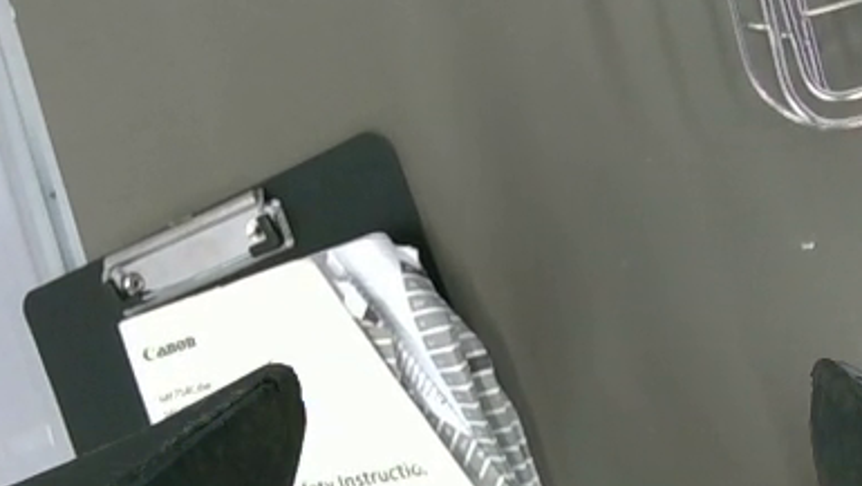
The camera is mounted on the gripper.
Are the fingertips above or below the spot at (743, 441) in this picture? Above
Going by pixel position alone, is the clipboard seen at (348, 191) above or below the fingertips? Above
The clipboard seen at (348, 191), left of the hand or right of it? Left
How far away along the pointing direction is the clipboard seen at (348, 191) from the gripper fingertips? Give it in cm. Approx. 18 cm
